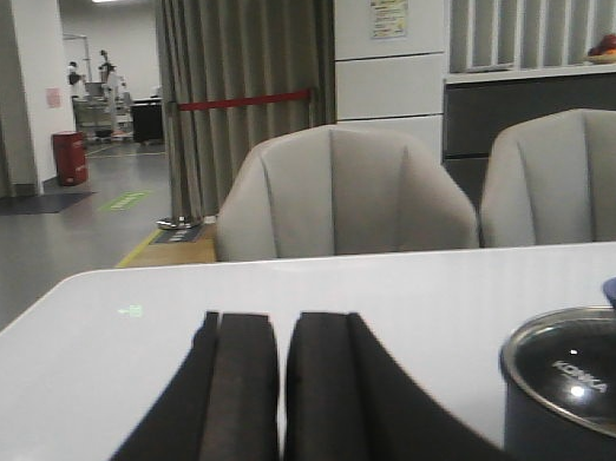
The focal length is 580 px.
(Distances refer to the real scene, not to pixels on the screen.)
- the spot at (312, 250) / the spot at (64, 360) distance: 25.0 inches
- depth order the spot at (64, 360) vs the spot at (306, 248) - farther: The spot at (306, 248)
- range to the spot at (598, 410): 12.4 inches
- the spot at (323, 374) camera range: 3.7 inches
- Euclidean distance the spot at (243, 196) to the spot at (306, 248): 6.6 inches
- camera-to-spot at (243, 196) distance: 42.7 inches
